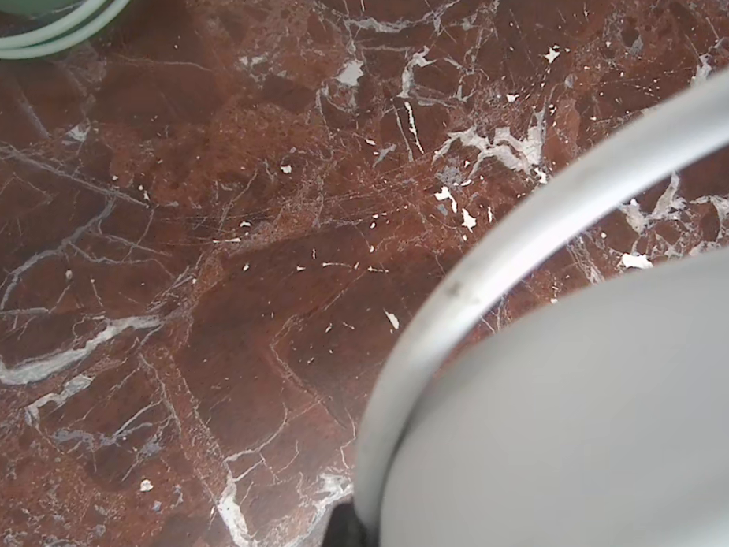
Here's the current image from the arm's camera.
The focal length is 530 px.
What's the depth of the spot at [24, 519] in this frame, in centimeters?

~29.6 cm

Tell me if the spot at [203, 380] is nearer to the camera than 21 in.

Yes

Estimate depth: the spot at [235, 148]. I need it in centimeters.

~33.5 cm

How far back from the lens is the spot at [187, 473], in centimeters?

~31.3 cm

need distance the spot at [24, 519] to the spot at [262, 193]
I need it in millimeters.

~208 mm

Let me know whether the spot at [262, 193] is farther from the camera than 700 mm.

No

